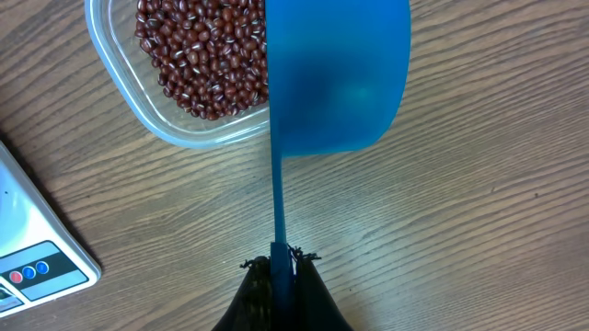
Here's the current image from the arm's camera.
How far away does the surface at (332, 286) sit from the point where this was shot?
12.2 in
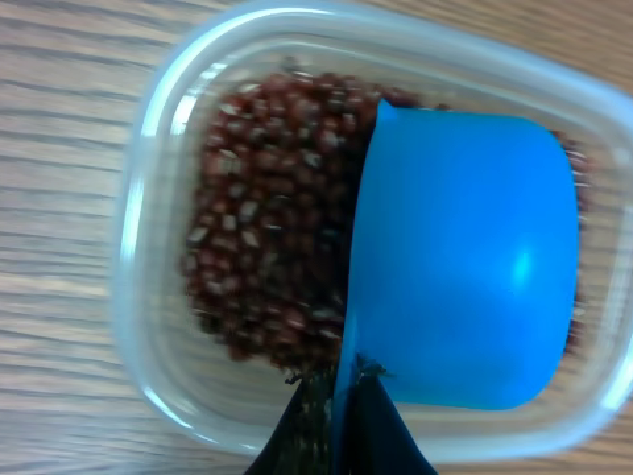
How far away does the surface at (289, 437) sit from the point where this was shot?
2.5 in
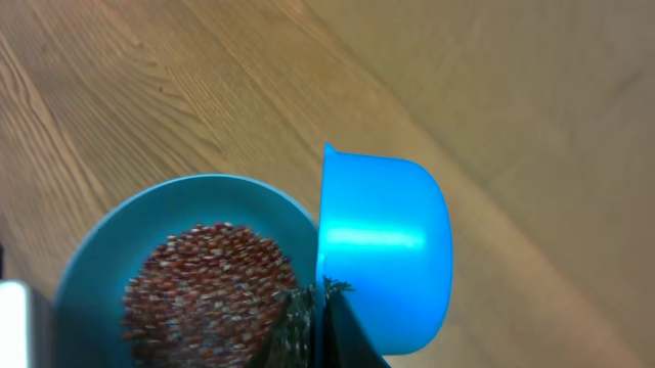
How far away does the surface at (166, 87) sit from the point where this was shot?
15.3 in
